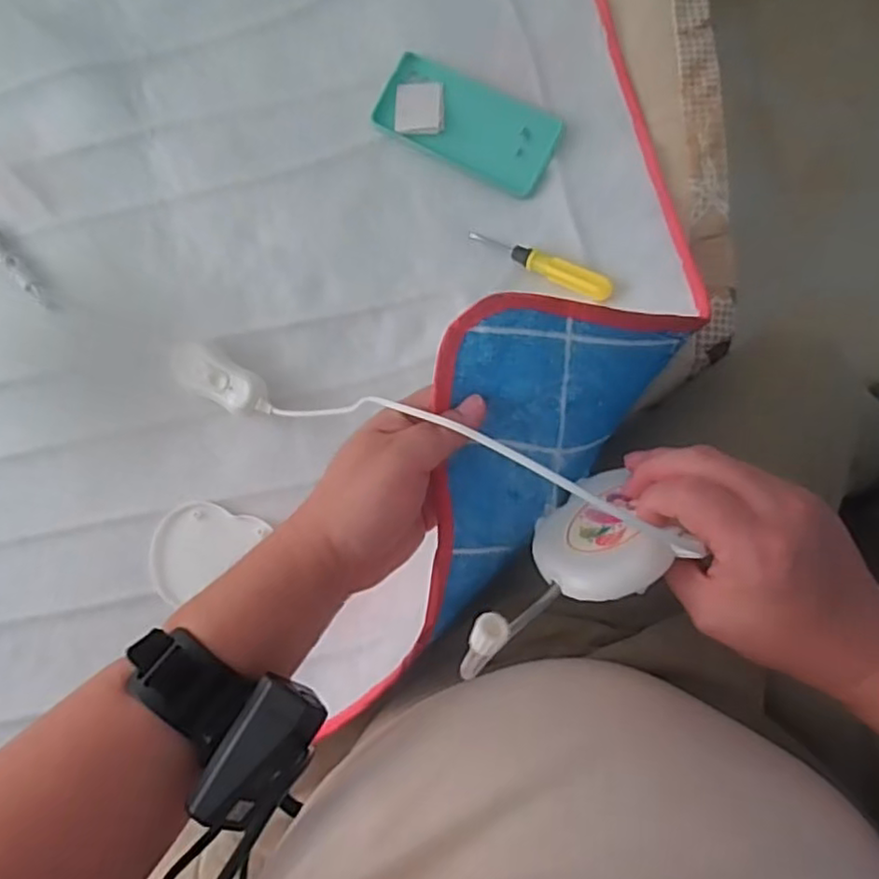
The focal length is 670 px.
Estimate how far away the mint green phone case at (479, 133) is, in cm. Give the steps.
Opposite edges: (387, 82), (548, 163)
Actual size ~ 15.7 cm
Size in pixels = sqrt((548 - 387)**2 + (163 - 82)**2) = 180 px
Depth = focal length * actual size / size in pixels = 670 * 15.7 / 180 = 58.4 cm
